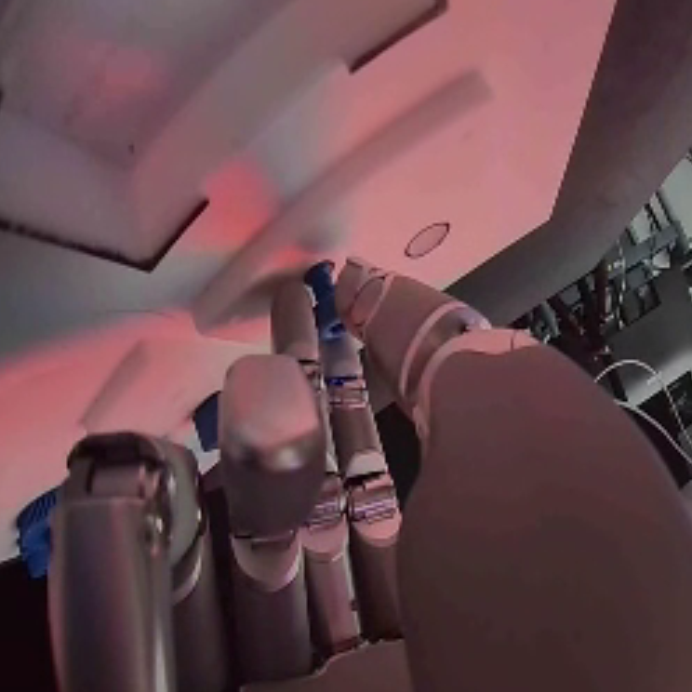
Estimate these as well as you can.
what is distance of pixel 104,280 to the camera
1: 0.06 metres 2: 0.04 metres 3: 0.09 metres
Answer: 3
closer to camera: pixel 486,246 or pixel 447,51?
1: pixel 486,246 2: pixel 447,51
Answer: 2
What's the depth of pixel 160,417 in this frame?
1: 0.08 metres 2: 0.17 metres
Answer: 2
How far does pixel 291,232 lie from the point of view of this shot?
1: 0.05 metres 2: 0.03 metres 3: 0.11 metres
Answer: 3
